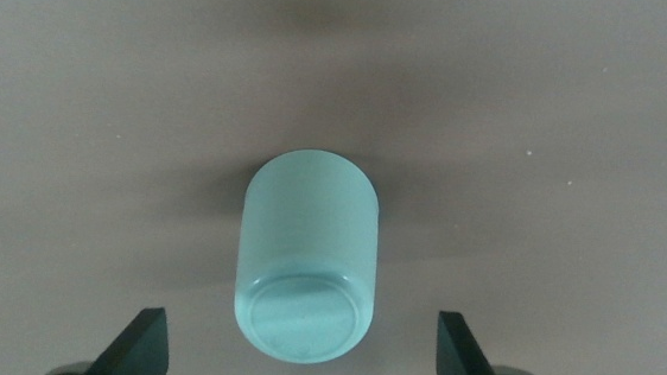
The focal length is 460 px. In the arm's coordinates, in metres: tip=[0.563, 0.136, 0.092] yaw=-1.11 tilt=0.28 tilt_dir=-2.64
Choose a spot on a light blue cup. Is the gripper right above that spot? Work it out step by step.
Light blue cup: at (306, 262)
Going straight down, the gripper lands at: (308, 295)
Error right in the image ≈ 0.000 m
Error up in the image ≈ 0.012 m
Image right, in the arm's axes = (cos(yaw), sin(yaw)) = (cos(-1.11), sin(-1.11)) = (0.445, -0.896)
Image up, in the arm's axes = (-sin(yaw), cos(yaw)) = (0.896, 0.445)
Move = error right × image right + error up × image up = 0.000 × (0.445, -0.896) + 0.012 × (0.896, 0.445) = (0.011, 0.005) m
Goal = tip + move = (0.563, 0.136) + (0.011, 0.005) = (0.574, 0.141) m
Length of the move = √(0.011² + 0.005²) = 0.012 m
Lined up (within 0.02 m)? 0.012 < 0.02, so yes
